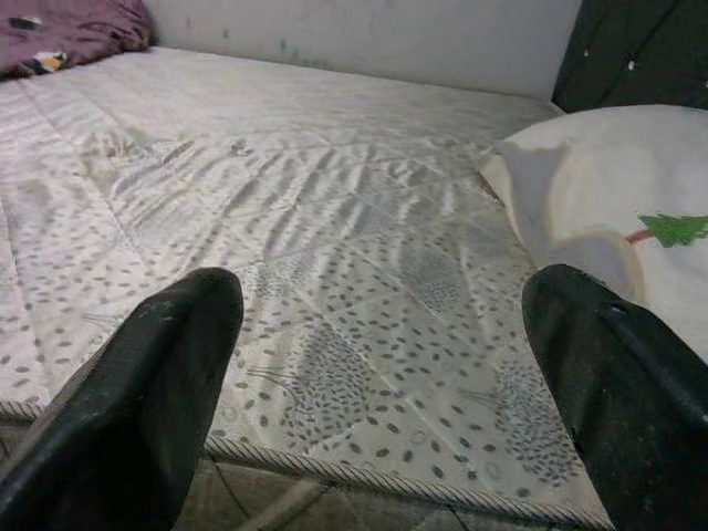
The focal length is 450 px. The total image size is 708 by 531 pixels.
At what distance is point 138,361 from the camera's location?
63 millimetres

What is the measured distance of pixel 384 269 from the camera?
0.466 meters

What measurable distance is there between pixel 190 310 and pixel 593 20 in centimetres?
136.5

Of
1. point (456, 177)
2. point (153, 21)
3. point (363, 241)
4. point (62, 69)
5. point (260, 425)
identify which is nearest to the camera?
point (260, 425)

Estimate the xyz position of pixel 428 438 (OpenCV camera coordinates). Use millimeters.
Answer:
(46, 113, 296)

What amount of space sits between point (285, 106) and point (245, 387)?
779mm

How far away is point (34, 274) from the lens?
15.40 inches

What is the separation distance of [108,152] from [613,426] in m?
0.729

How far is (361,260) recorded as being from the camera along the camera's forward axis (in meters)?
0.475

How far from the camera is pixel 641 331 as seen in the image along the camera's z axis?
69 mm

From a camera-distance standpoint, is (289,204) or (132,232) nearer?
(132,232)

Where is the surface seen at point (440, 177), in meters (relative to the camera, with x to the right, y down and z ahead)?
(0.131, -0.140, 0.721)

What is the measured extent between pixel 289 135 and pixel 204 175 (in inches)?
8.96

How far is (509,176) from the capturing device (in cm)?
58.9

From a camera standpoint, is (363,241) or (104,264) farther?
(363,241)

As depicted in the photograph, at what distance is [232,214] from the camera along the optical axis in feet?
1.731

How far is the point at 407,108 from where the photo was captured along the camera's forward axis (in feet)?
3.521
